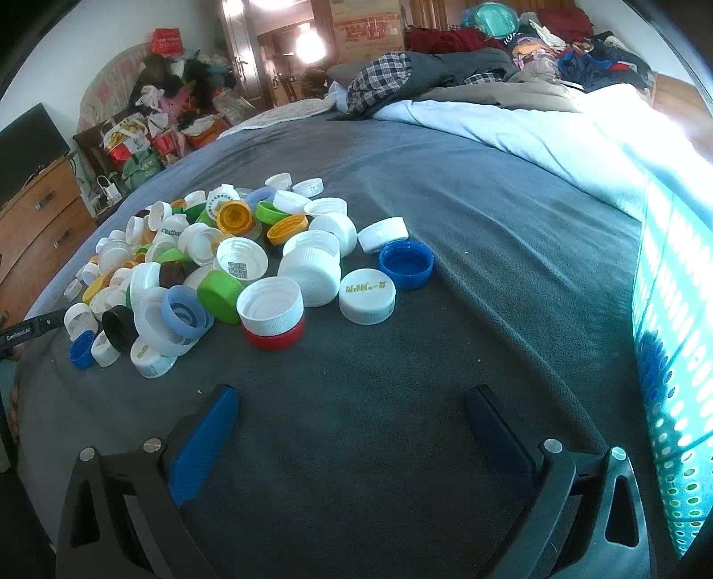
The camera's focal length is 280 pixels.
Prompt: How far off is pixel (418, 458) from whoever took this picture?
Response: 0.086 metres.

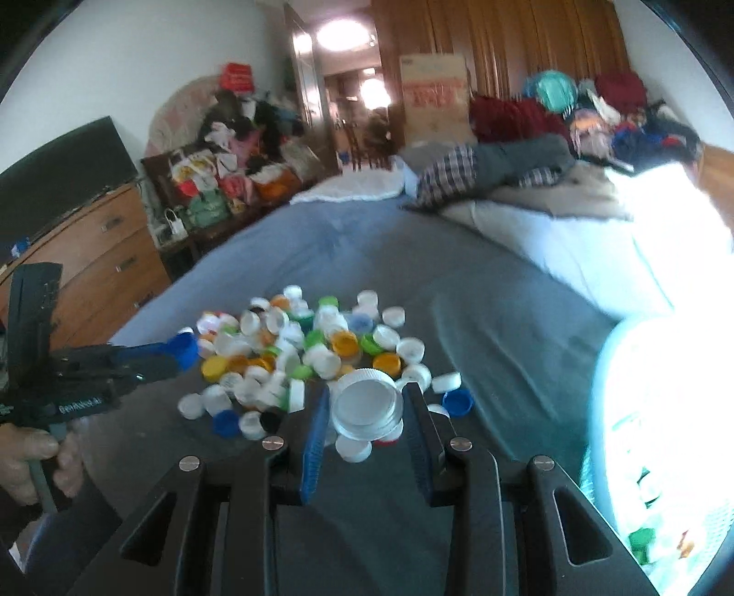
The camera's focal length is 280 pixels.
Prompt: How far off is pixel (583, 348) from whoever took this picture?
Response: 0.300 metres.

